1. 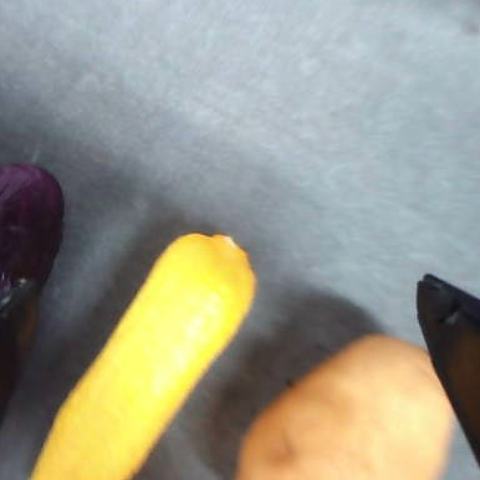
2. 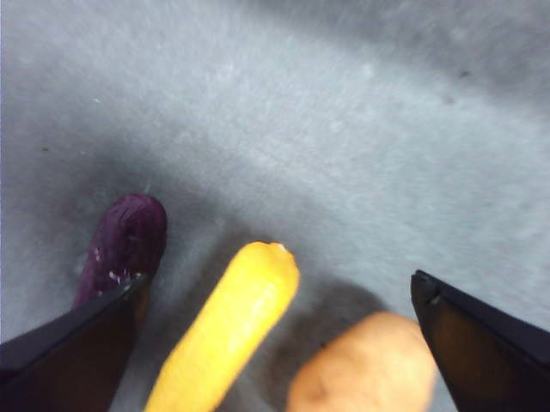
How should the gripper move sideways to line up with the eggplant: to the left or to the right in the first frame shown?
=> left
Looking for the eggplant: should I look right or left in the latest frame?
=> left
